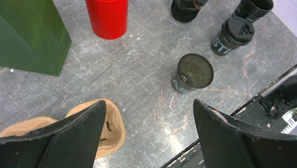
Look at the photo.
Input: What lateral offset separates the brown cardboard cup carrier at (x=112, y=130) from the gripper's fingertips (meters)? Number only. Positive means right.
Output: -0.078
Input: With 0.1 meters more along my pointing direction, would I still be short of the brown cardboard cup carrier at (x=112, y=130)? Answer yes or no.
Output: no
